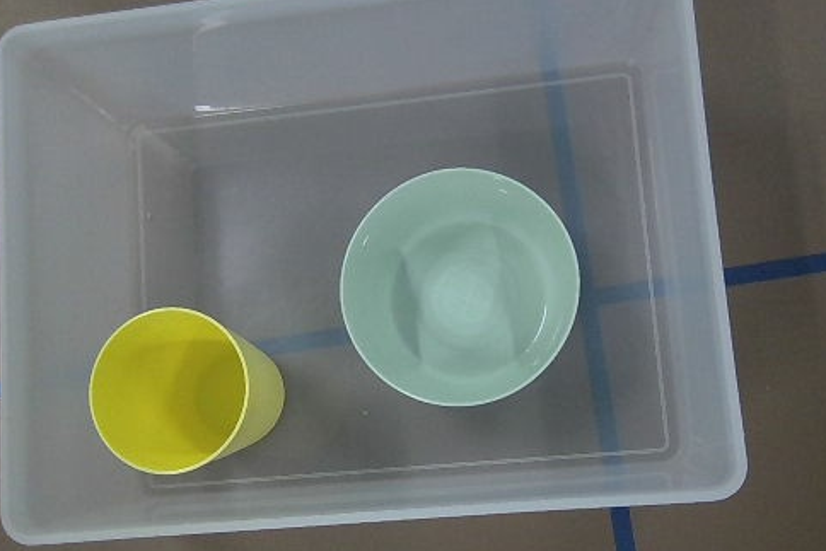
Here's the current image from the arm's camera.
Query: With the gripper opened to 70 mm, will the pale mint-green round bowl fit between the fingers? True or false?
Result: False.
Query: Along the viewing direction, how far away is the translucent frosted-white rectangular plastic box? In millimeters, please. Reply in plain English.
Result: Maybe 466 mm.
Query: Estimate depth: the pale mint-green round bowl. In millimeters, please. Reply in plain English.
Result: Somewhere near 439 mm.
